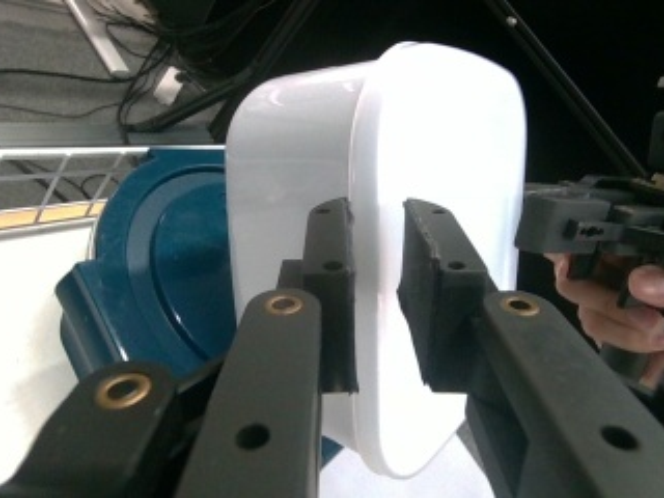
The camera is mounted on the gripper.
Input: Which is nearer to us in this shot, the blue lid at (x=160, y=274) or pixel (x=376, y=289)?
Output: pixel (x=376, y=289)
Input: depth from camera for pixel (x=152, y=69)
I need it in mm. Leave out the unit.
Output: 1895
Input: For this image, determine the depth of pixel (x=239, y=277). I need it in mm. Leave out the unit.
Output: 171
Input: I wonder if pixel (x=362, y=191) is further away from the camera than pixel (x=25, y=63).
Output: no
